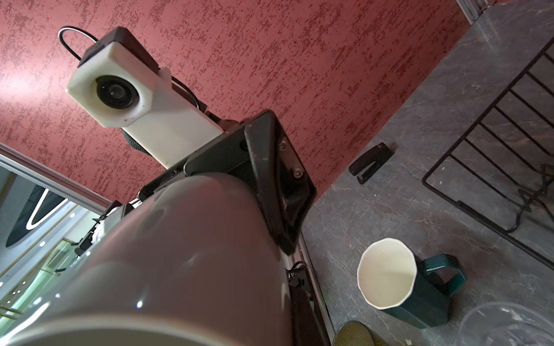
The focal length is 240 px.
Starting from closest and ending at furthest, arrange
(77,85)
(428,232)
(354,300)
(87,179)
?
(77,85), (428,232), (354,300), (87,179)

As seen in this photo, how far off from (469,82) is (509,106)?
11.8 cm

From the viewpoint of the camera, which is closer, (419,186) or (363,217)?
(419,186)

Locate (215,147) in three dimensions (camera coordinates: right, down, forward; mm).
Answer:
(-40, -16, 157)

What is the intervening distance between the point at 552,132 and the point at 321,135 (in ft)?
1.504

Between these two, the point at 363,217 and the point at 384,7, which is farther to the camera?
the point at 384,7

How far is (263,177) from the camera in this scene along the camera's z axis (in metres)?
0.120

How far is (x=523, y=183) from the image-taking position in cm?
33.1

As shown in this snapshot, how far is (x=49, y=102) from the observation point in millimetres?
586

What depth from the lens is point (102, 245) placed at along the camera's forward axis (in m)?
0.064

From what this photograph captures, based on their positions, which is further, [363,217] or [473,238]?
[363,217]

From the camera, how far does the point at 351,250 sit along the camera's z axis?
51.7 centimetres

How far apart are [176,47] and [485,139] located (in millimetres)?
661

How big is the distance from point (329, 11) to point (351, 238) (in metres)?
0.510

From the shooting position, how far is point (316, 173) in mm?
757

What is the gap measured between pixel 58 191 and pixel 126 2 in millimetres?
483

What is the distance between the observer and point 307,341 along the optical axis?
0.239 feet

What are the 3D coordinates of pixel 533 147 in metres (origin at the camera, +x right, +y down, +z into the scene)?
(0.373, -0.035, 0.344)

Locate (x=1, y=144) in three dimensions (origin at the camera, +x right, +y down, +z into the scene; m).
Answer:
(-0.689, -0.065, 0.607)

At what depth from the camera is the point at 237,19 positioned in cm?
56.5

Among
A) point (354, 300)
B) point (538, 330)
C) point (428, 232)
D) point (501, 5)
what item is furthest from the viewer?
point (501, 5)

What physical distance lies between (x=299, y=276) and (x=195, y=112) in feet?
1.652

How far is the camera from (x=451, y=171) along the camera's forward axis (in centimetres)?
42.7
